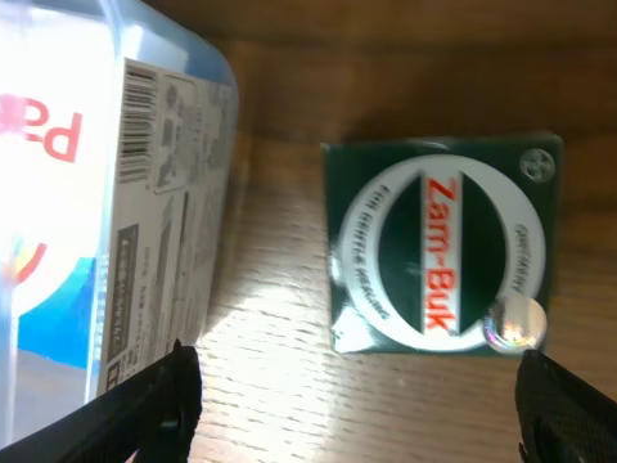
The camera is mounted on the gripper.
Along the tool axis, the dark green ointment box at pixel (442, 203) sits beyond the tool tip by 3 centimetres.
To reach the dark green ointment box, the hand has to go right.
